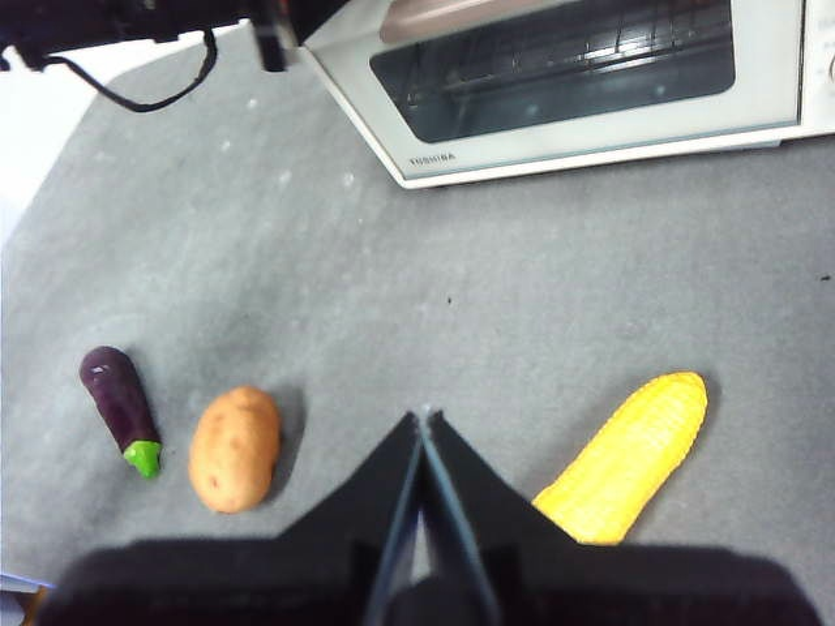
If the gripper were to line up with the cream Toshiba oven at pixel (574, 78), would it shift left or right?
right
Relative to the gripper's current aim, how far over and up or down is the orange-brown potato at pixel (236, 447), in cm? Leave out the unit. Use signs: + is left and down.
[13.5, 17.1]
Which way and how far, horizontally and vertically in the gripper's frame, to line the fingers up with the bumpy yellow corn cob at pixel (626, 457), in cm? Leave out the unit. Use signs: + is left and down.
[-10.4, 10.9]
